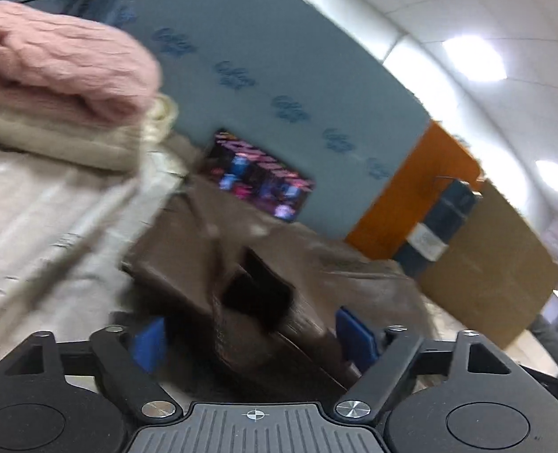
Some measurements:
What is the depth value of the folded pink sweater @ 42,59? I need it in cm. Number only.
17.4
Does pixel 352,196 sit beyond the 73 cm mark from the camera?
No
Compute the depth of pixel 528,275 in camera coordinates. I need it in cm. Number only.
51.7
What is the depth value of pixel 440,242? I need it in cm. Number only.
51.5
